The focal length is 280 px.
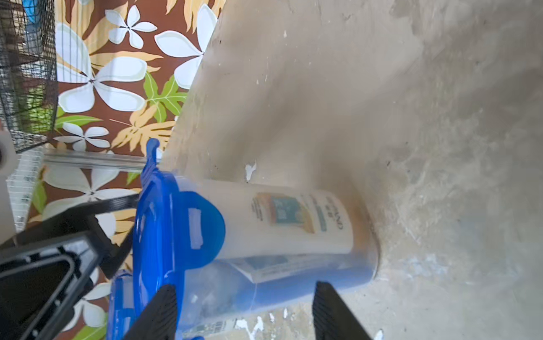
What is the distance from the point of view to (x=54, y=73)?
0.54m

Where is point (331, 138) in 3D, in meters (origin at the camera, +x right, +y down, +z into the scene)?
(0.051, -0.027, 0.253)

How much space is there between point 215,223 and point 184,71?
1.982ft

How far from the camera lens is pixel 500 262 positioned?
6.12 inches

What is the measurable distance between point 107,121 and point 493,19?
0.83 metres

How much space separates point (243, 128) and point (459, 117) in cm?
27.2

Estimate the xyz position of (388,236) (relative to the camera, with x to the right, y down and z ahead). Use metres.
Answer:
(0.077, 0.040, 0.206)

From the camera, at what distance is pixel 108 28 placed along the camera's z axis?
515 mm

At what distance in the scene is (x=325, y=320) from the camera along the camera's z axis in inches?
3.48

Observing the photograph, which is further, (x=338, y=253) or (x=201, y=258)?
(x=338, y=253)

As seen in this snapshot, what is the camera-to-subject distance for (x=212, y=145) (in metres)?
0.50

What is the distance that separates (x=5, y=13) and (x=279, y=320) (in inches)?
24.03

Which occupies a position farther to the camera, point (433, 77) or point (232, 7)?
point (232, 7)

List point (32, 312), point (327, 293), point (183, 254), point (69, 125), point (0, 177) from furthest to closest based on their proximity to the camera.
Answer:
point (69, 125) → point (0, 177) → point (32, 312) → point (183, 254) → point (327, 293)

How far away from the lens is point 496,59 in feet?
0.51

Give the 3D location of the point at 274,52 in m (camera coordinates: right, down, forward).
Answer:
(0.003, -0.136, 0.338)

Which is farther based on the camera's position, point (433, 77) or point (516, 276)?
point (433, 77)

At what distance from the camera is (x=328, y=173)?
0.837 feet

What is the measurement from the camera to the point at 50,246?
13.8 centimetres

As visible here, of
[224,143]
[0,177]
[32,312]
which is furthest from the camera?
[224,143]

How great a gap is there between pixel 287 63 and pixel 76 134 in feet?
2.40

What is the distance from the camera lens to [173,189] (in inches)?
5.41

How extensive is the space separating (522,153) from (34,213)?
974mm
